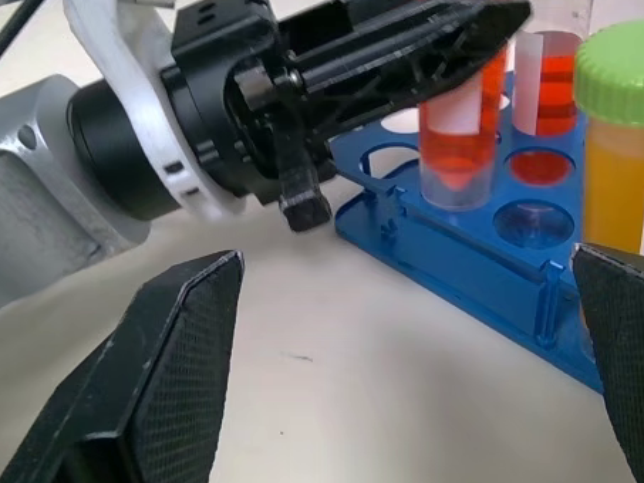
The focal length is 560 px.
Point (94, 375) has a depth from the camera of 6.5 centimeters.
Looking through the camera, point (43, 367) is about 22.8 centimeters away.
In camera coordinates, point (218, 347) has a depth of 8.7 centimeters.
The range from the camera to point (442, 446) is 18.0 centimeters.
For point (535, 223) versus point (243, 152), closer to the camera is point (243, 152).
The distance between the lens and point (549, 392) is 18.8 centimeters.
